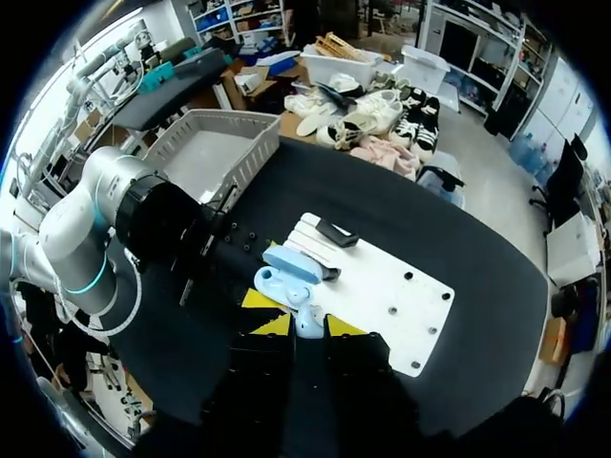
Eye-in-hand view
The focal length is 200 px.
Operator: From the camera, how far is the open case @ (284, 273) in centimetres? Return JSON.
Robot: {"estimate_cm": 15.7}
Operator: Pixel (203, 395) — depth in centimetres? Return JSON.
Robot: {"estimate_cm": 24.0}
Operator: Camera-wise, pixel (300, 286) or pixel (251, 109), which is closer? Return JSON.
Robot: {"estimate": "pixel (300, 286)"}
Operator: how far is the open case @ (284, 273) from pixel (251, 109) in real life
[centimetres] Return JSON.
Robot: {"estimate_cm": 170.2}
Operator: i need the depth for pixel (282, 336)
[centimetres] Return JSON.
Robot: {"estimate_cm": 8.8}
